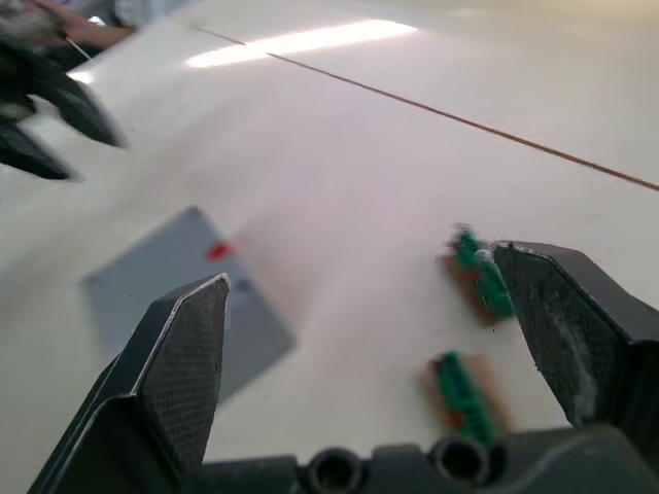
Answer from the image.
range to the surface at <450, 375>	15.9 centimeters
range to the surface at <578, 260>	7.5 centimeters
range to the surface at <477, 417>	14.5 centimeters
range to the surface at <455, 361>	16.1 centimeters
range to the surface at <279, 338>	20.3 centimeters
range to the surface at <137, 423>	6.0 centimeters
